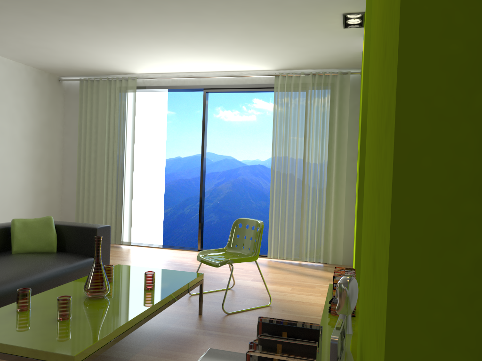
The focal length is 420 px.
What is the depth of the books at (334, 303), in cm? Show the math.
Edges: (328, 302), (355, 316)
Physical span ≈ 18.4 cm
Span in the image = √((355 - 328)² + (316 - 302)²) = 30 px
Depth = focal length × physical span / span in the image = 420 × 18.4 / 30 = 257.6 cm
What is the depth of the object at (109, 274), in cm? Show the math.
Edges: (110, 264), (110, 283)
Physical span ≈ 14.1 cm
Span in the image = 283 - 264 = 19 px
Depth = focal length × physical span / span in the image = 420 × 14.1 / 19 = 311.7 cm
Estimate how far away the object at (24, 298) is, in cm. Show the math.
Edges: (24, 287), (22, 311)
Physical span ≈ 14.1 cm
Span in the image = √((24 - 22)² + (311 - 287)²) = 24 px
Depth = focal length × physical span / span in the image = 420 × 14.1 / 24 = 246.8 cm
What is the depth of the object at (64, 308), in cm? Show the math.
Edges: (64, 295), (64, 320)
Physical span ≈ 14.0 cm
Span in the image = 320 - 295 = 25 px
Depth = focal length × physical span / span in the image = 420 × 14.0 / 25 = 235.2 cm
